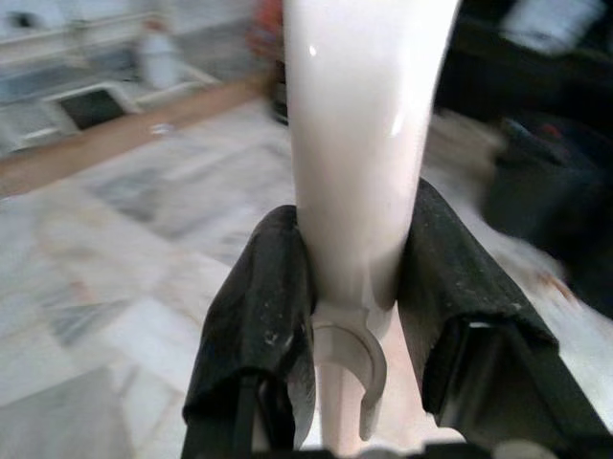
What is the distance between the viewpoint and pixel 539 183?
97.3 cm

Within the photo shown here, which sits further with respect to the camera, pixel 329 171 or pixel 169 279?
pixel 169 279

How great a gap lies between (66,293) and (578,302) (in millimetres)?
1240

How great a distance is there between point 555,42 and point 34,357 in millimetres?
1414

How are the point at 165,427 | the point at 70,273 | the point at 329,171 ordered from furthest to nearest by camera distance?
the point at 70,273, the point at 165,427, the point at 329,171

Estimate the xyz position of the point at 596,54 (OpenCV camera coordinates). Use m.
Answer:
(0.706, -0.416, 0.961)

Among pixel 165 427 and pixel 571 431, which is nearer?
pixel 571 431

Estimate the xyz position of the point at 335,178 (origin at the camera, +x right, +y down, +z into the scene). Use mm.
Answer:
(5, -7, 64)

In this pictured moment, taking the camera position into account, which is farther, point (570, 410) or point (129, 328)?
point (129, 328)

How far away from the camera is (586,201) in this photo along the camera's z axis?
94.8 centimetres

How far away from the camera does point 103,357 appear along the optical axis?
32.85 inches

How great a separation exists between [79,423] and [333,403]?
903 millimetres

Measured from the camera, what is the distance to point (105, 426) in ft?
2.55

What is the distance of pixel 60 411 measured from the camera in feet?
2.58

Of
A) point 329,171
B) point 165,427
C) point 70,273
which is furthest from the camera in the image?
point 70,273

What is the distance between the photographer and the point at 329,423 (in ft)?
0.35

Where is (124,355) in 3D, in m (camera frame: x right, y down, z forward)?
(-0.397, 0.284, 0.837)

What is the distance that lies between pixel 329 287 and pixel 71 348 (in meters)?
0.96

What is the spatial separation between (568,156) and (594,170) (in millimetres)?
64

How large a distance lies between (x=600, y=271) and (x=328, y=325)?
108.0 centimetres

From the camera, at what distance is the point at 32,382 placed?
2.646 feet

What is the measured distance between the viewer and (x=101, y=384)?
80.7 centimetres

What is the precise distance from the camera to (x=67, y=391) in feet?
2.63
